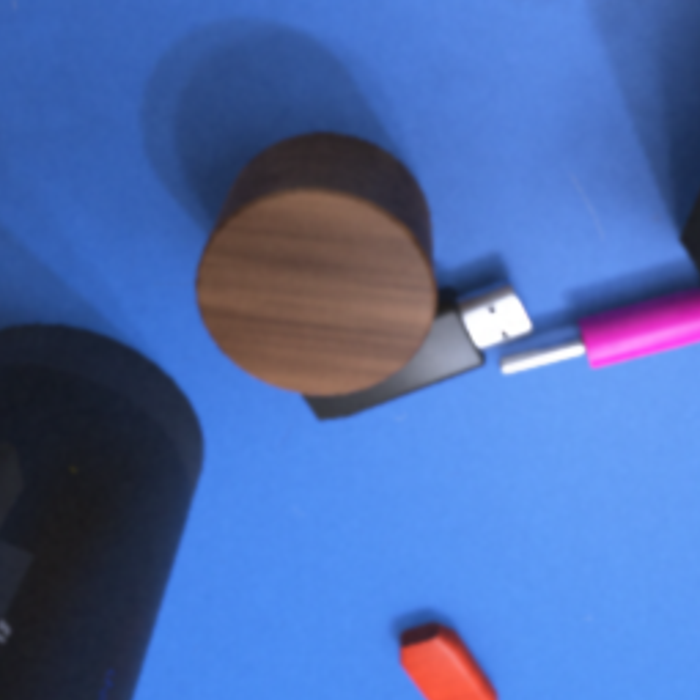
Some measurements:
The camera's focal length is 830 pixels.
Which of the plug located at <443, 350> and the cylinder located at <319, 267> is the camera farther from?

the plug

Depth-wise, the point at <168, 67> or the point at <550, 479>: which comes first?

the point at <168, 67>

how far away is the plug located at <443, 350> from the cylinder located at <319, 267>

4.1 centimetres

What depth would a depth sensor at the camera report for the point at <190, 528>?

21.6 centimetres

